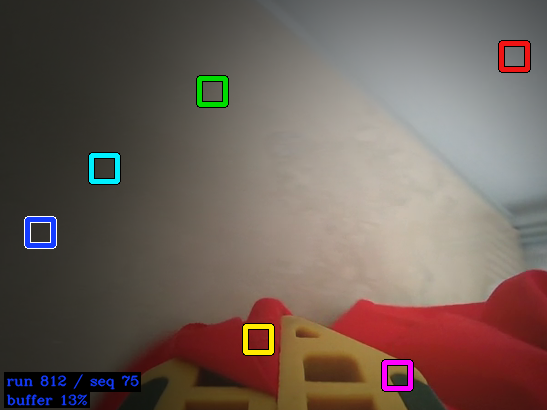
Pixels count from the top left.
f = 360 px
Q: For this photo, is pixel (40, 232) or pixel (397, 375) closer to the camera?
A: pixel (397, 375)
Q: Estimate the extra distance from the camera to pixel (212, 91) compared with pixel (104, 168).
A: 2.9 inches
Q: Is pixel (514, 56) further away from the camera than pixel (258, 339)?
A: yes
